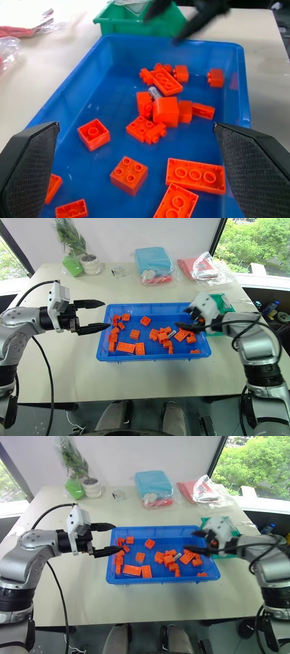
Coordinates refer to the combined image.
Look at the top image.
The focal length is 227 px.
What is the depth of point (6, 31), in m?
0.543
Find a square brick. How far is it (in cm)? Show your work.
Pixel: (165, 111)
Edge pixels: (165, 97), (165, 125)
Size in pixels = 125 − 97 = 28 px
Actual size ≈ 3.6 cm
Depth = focal length × actual size ÷ size in pixels = 227 × 3.6 ÷ 28 = 29.2 cm
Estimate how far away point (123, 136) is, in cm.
29.5
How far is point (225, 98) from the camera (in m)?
0.317
